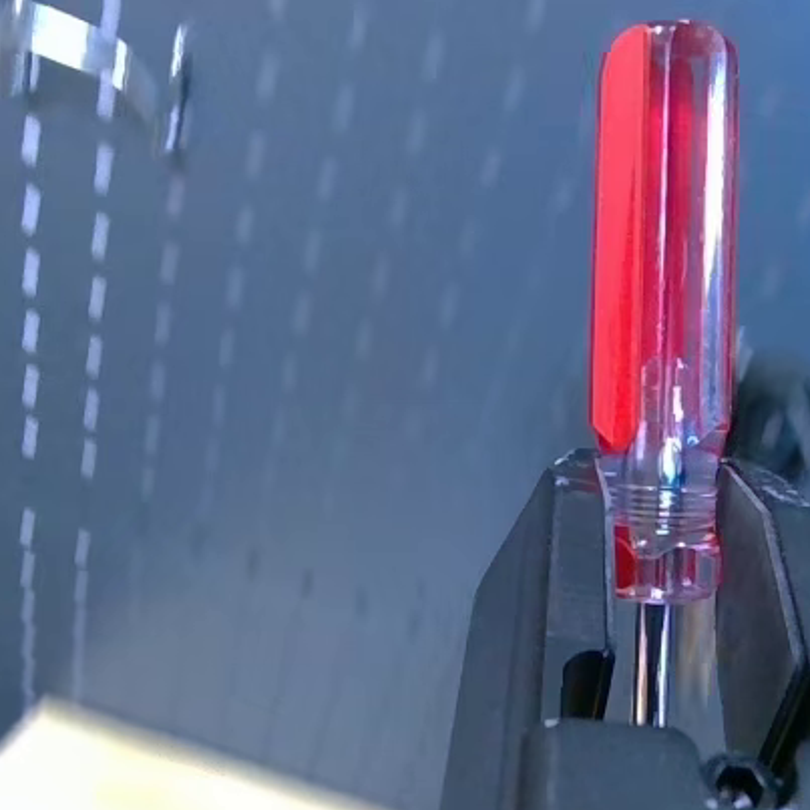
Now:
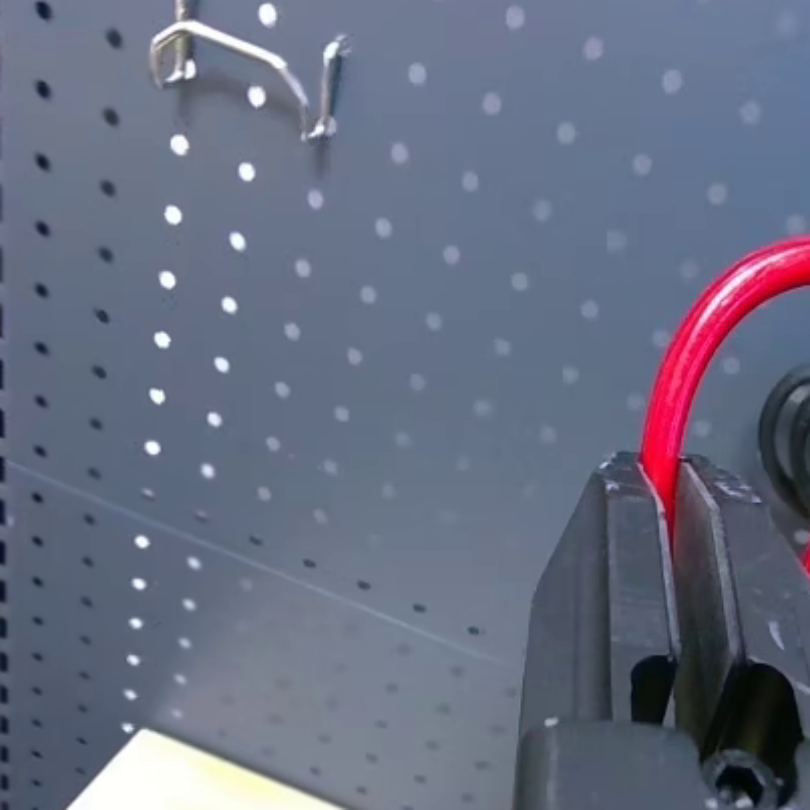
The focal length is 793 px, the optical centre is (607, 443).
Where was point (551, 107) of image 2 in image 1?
[398, 120]
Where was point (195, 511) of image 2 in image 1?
[83, 495]
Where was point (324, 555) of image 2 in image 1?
[213, 535]
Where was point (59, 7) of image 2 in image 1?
out of view
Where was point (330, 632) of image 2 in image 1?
[225, 605]
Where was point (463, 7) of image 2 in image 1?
[312, 14]
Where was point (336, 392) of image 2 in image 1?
[212, 384]
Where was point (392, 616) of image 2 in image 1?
[284, 589]
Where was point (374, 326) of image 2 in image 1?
[244, 322]
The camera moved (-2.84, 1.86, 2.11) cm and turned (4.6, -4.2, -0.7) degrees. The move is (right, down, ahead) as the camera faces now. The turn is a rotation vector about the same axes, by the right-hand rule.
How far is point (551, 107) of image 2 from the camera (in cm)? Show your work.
Same point in image 1: (398, 120)
Lens distortion: small
Without the rotation = (398, 120) rotated by (-4.6, 4.2, 0.7) degrees = (468, 194)
Shift in y = 194 − 107 = 87 px
Pixels from centre = 194 − 443 = -249 px
Depth = (focal length × move down − pixels from centre × move ahead) / shift = (793 × 1.86 − (-249) × 2.11) / 87 = (1474.98 − (-525.39)) / 87 = 2000.37 / 87 = 23.0 cm
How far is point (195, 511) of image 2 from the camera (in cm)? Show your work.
Same point in image 1: (83, 495)
Lens distortion: small
Without the rotation = (83, 495) rotated by (-4.6, 4.2, 0.7) degrees = (158, 550)
Shift in y = 550 − 511 = 39 px
Pixels from centre = 550 − 443 = 107 px
Depth = (focal length × move down − pixels from centre × move ahead) / shift = (793 × 1.86 − 107 × 2.11) / 39 = (1474.98 − 225.77) / 39 = 1249.21 / 39 = 32.0 cm
